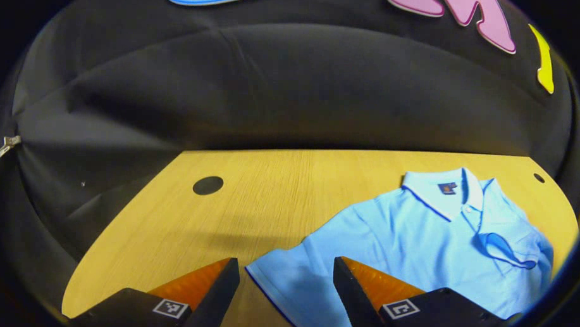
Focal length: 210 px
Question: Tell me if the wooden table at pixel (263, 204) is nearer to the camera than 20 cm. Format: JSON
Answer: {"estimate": false}

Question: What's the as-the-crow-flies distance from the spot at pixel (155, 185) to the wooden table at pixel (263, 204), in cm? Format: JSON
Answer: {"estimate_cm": 21.2}

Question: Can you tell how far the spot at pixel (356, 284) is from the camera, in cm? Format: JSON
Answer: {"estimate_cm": 9.6}

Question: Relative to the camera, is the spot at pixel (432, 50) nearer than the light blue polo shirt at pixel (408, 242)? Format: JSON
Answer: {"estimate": false}

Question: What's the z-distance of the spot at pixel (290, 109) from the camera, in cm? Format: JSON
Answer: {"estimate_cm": 32.6}

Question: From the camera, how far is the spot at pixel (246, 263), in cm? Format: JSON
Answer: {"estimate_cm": 17.7}

